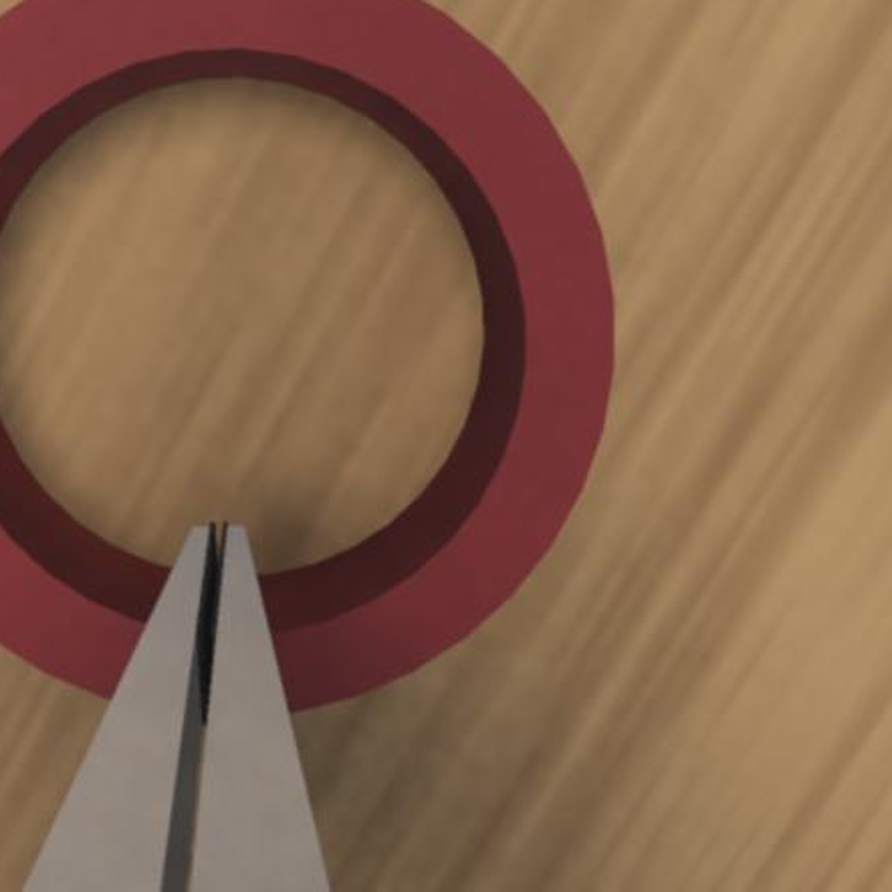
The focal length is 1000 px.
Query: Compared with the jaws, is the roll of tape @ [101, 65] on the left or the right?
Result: Left.
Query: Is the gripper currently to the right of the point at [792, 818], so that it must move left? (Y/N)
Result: N.
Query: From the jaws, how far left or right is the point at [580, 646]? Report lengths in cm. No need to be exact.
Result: 6 centimeters right.
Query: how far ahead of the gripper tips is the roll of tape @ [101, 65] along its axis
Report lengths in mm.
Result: 18 millimeters.
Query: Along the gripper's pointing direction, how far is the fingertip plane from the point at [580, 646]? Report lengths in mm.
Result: 21 millimeters.
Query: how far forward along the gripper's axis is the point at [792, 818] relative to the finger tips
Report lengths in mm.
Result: 14 millimeters.
